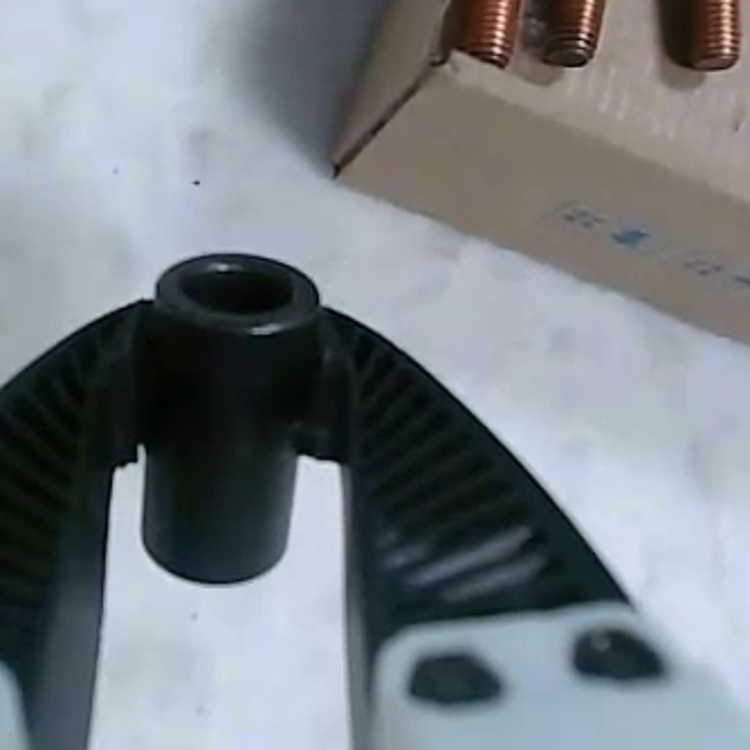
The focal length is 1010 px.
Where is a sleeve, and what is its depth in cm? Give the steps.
Position in the image: (221, 474)
Endpoints: (234, 253), (248, 581)
Apparent size = sqrt((248 - 234)^2 + (581 - 253)^2) = 328 px
Physical size ≈ 4.2 cm
Depth = focal length * physical size / apparent size = 1010 * 4.2 / 328 = 12.9 cm
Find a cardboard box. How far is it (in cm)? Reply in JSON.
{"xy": [679, 254], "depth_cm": 16.5}
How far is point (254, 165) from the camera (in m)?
0.19
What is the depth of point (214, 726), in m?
0.15
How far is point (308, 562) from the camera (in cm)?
16.5
